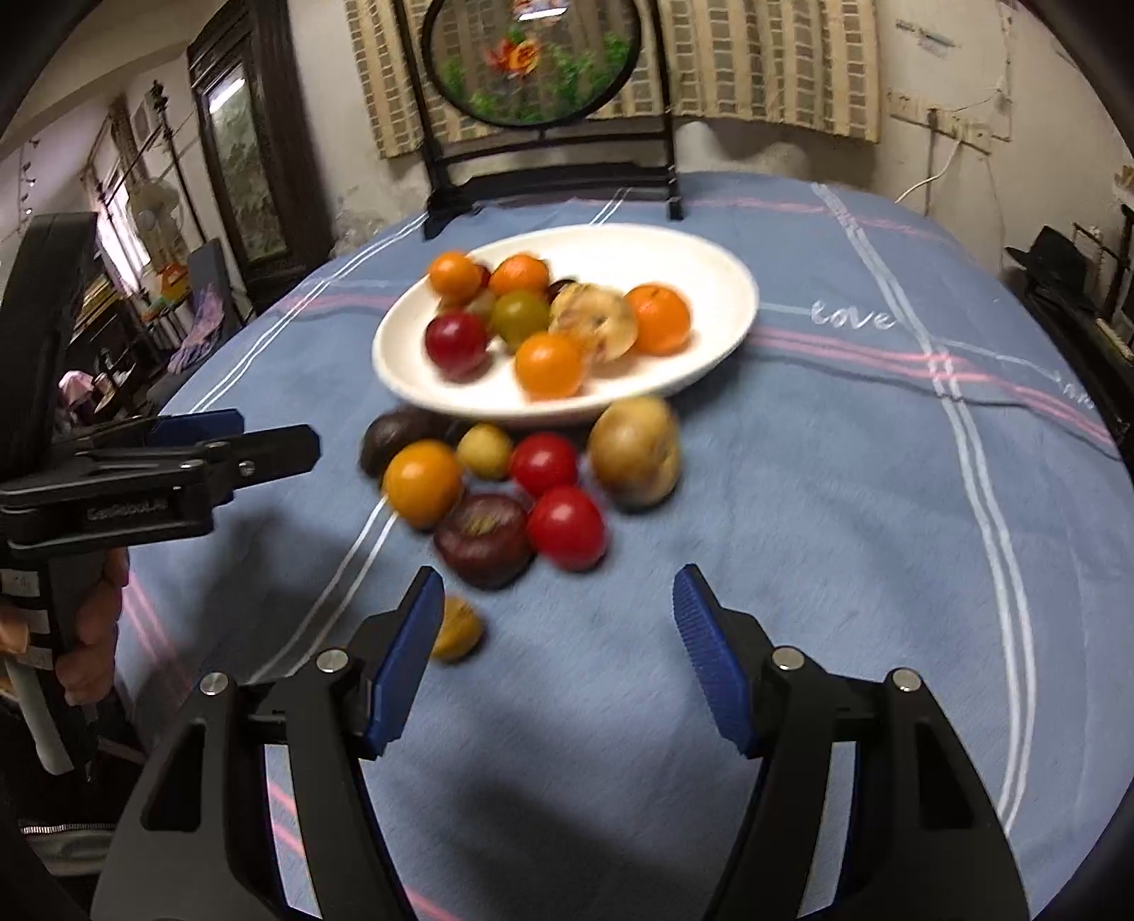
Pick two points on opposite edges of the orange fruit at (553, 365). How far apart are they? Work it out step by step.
True span ≈ 3.5 cm
Endpoints: (513, 365), (584, 365)
Apparent span = 584 - 513 = 71 px
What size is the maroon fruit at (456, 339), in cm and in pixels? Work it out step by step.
True span ≈ 4.1 cm
Endpoints: (456, 312), (456, 380)
Apparent span = 380 - 312 = 68 px
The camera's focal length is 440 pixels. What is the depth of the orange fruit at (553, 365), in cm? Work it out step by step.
Distance from the camera = focal length * true span / apparent span = 440 * 3.5 / 71 = 21.7 cm
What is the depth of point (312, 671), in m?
0.067
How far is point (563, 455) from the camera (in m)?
0.182
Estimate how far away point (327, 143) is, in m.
1.121
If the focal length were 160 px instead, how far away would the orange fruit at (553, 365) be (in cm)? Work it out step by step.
Distance from the camera = focal length * true span / apparent span = 160 * 3.5 / 71 = 7.9 cm
